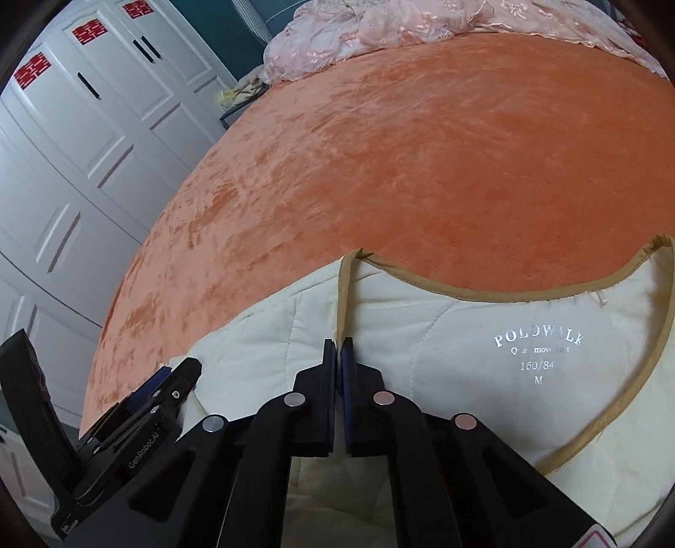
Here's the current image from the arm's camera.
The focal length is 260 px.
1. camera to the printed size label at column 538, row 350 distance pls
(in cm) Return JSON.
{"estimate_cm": 8.0}
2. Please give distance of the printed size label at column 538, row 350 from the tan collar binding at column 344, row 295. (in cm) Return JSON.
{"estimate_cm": 9.6}
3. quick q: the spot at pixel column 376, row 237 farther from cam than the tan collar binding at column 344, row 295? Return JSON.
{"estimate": true}
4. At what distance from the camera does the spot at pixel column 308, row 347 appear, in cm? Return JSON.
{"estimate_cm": 13.1}
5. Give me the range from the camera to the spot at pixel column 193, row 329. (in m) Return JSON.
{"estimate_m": 0.203}
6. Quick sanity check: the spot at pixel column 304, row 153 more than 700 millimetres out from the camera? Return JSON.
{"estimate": false}
